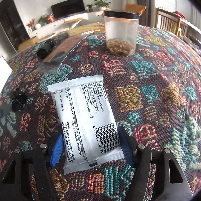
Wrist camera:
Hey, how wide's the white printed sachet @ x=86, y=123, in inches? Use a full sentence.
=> The width of the white printed sachet @ x=86, y=123 is 2.2 in.
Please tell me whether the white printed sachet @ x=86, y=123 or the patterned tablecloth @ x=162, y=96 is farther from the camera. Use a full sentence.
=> Between the white printed sachet @ x=86, y=123 and the patterned tablecloth @ x=162, y=96, the more distant from the lens is the patterned tablecloth.
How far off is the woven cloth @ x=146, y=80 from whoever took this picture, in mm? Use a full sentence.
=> The distance from the camera to the woven cloth @ x=146, y=80 is 165 mm.
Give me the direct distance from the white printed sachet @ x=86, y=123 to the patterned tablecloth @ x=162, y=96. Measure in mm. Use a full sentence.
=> From the white printed sachet @ x=86, y=123 to the patterned tablecloth @ x=162, y=96 it is 146 mm.
